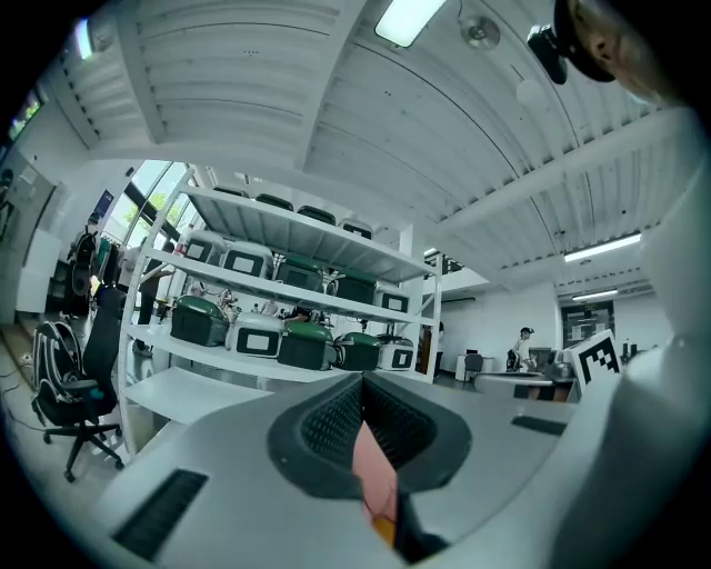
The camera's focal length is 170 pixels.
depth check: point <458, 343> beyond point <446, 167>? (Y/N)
Y
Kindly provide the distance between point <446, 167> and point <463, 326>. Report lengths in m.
around 4.10 meters
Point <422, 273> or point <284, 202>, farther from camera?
point <422, 273>
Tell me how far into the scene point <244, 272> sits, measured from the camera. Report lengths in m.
around 0.87 meters
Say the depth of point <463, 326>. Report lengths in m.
around 4.08 meters
